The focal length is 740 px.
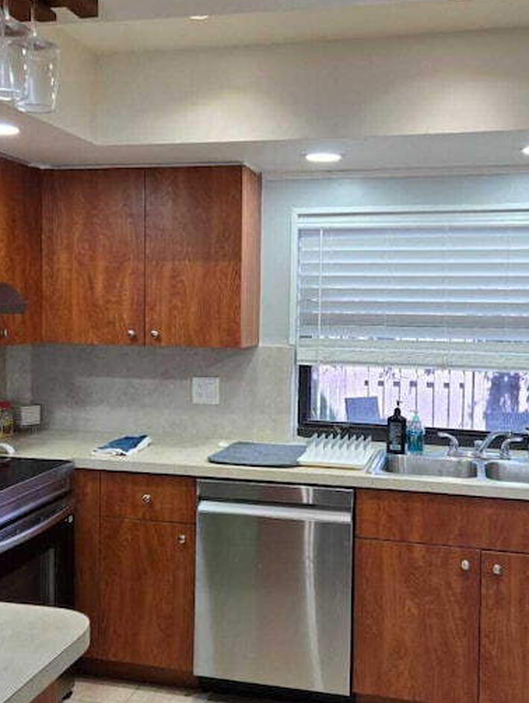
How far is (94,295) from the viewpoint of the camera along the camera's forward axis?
3.31 meters

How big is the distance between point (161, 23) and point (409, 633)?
7.78 feet

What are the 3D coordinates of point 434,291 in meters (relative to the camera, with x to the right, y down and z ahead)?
(0.76, -0.27, 3.29)

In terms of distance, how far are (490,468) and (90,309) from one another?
6.10 ft

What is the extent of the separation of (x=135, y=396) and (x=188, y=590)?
1.02 m

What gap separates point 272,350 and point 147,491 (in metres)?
0.90

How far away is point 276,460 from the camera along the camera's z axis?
2966 mm

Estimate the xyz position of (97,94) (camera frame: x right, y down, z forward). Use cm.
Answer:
(-65, -100, 289)

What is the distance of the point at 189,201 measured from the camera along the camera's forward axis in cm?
318

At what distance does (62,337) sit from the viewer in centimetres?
335

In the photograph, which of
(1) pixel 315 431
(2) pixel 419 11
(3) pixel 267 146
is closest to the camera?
(2) pixel 419 11

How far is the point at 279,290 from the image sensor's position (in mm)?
3467

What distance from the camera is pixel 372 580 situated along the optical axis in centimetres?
281

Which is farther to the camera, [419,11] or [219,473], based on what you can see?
[219,473]

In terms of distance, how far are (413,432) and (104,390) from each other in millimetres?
1500

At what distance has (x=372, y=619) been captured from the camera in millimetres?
2815

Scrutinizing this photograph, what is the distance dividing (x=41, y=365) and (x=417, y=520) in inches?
79.4

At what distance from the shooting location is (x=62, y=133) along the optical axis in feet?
8.89

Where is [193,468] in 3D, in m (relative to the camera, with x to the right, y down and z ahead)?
(-0.28, 0.46, 2.93)

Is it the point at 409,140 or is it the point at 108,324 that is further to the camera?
the point at 108,324

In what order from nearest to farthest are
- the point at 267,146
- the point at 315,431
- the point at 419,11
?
the point at 419,11 < the point at 267,146 < the point at 315,431

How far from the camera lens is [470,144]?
8.93 feet

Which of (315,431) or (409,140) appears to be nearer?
(409,140)
